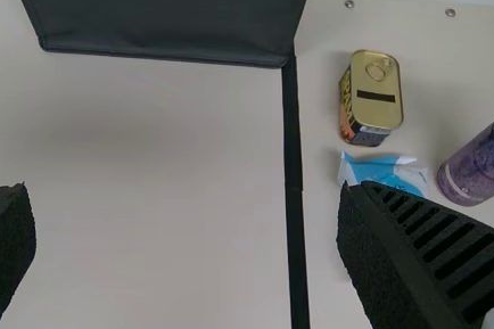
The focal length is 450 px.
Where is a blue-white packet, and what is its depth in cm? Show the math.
Position in the image: (397, 172)
Edge pixels: (339, 166), (428, 179)
Size in the image = sqrt((428 - 339)**2 + (179 - 166)**2) = 90 px
True size ~ 8.6 cm
Distance from the camera = focal length * true size / size in the image = 450 * 8.6 / 90 = 43.0 cm
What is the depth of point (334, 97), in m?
0.526
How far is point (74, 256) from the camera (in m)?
0.426
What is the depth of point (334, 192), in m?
0.474
